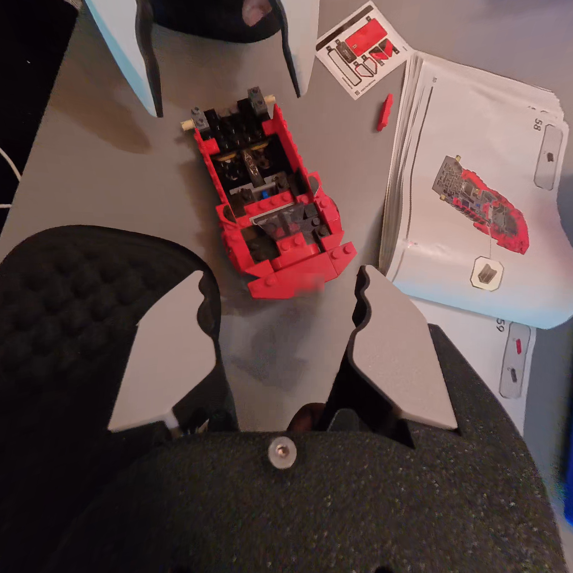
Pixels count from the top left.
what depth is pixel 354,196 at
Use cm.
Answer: I'd estimate 17.5 centimeters.
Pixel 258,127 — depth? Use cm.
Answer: It's roughly 15.8 centimeters from the lens.
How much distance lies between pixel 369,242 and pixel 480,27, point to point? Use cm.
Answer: Approximately 20.7 centimeters.
